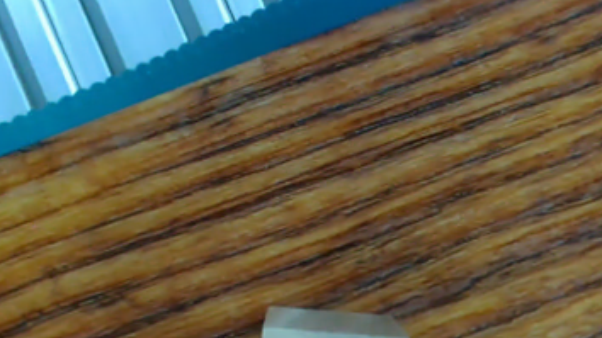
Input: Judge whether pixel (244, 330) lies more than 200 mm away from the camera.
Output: Yes
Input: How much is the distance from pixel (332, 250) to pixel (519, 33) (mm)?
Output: 135 mm
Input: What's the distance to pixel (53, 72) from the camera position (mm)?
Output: 359 mm
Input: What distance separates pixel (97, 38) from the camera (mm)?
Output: 360 mm
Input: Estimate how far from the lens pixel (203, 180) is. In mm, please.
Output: 357 mm
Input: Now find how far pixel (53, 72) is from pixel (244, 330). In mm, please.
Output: 148 mm
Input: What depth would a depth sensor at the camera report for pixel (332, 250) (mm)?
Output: 356 mm
